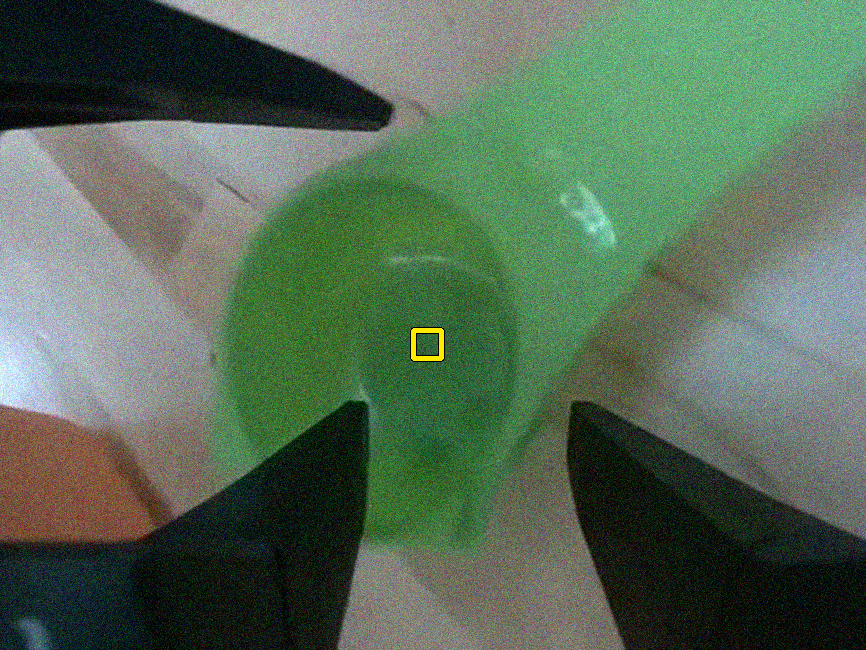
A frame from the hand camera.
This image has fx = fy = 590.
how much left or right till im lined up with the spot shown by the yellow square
8 mm left
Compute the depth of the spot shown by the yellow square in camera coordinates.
approx. 127 mm
